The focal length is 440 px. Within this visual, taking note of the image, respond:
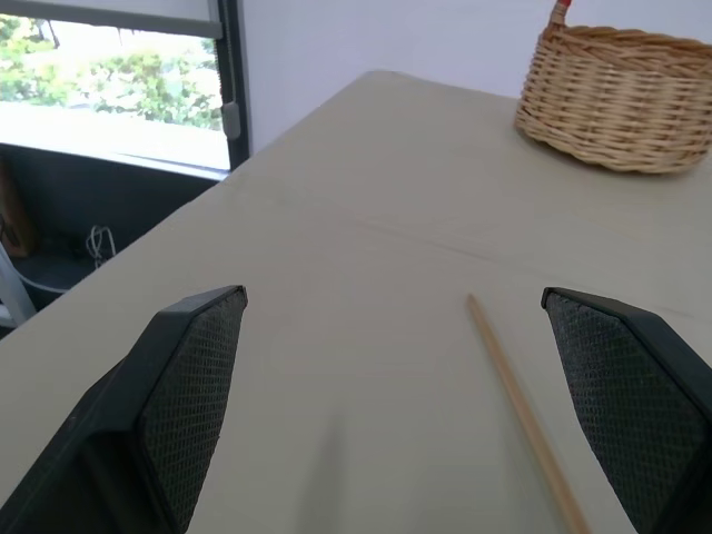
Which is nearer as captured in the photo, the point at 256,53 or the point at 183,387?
the point at 183,387

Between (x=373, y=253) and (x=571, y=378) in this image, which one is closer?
(x=571, y=378)

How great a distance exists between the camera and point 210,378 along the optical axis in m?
0.081

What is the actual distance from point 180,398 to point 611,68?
477 millimetres

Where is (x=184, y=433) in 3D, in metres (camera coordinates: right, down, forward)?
(-0.027, 0.026, 0.069)

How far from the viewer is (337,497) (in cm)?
16.8

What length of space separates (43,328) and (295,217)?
17.1 centimetres

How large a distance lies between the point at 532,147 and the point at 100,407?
0.507 metres

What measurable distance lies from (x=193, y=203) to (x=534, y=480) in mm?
287

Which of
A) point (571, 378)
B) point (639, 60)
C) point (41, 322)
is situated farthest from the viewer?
point (639, 60)

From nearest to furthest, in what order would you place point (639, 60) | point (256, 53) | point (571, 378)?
point (571, 378) < point (639, 60) < point (256, 53)

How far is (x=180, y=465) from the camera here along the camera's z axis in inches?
2.67

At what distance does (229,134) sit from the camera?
3.350ft

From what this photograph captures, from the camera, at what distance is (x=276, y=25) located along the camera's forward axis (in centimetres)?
86.5

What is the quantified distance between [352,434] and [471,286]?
5.20 inches

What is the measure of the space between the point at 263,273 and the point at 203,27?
0.753 m

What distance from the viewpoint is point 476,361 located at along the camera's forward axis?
230 mm

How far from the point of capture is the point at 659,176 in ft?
1.477

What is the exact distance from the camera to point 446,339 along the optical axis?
0.791 feet

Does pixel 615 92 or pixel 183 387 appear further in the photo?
pixel 615 92

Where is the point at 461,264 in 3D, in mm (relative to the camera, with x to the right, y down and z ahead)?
(71, -3, 300)

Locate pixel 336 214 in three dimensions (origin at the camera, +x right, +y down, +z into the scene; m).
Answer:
(-0.015, -0.042, 0.340)

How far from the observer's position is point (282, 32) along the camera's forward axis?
0.870 m
